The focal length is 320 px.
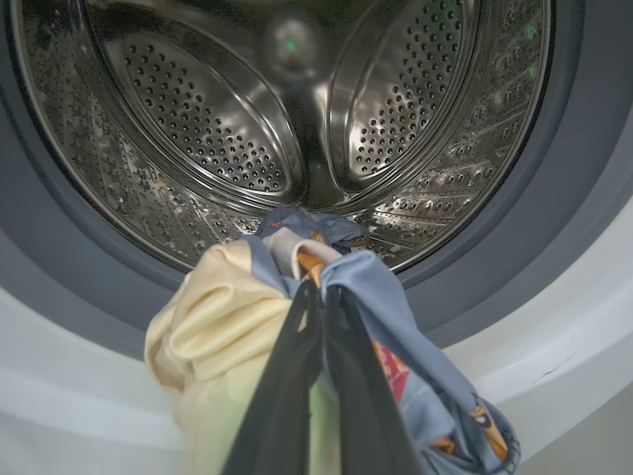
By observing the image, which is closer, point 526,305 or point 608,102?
point 608,102

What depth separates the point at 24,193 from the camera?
5.84 inches

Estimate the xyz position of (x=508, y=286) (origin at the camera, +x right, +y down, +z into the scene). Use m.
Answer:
(0.107, 0.028, 0.174)

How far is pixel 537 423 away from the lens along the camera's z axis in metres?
0.22

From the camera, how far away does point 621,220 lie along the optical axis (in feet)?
0.45

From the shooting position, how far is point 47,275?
14.9 cm

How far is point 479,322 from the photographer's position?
0.606ft

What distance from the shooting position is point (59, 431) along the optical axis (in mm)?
179

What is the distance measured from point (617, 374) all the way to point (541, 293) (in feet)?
0.30

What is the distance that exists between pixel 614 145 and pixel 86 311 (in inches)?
10.19

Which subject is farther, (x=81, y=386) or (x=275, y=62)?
(x=275, y=62)

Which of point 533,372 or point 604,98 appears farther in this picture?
point 533,372

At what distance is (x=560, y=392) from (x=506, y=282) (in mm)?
102

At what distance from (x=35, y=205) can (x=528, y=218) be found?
25.8cm

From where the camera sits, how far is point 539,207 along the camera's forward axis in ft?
0.56

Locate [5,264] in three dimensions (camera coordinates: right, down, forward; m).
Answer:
(-0.125, 0.011, 0.130)

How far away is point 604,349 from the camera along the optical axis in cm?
18.5

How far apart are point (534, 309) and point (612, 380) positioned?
87mm

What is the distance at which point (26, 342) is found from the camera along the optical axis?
0.467 feet

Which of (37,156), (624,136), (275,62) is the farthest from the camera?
(275,62)

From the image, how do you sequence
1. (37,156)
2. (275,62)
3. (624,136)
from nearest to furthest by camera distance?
(624,136) → (37,156) → (275,62)

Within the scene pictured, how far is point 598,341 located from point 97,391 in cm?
28.5

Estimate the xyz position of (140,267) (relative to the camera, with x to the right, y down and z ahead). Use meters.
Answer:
(-0.115, 0.020, 0.214)
